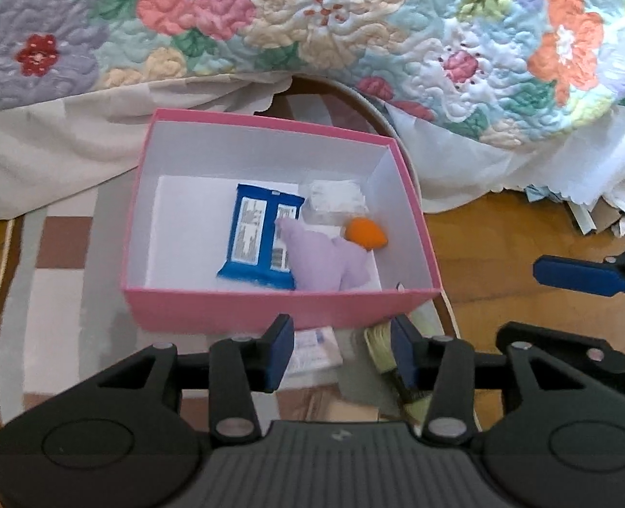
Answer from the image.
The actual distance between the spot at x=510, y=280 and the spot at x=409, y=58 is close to forty centimetres.
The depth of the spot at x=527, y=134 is thirty-nine centimetres.
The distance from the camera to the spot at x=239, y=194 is forty-two centimetres.
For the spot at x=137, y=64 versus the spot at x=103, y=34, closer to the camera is the spot at x=103, y=34.
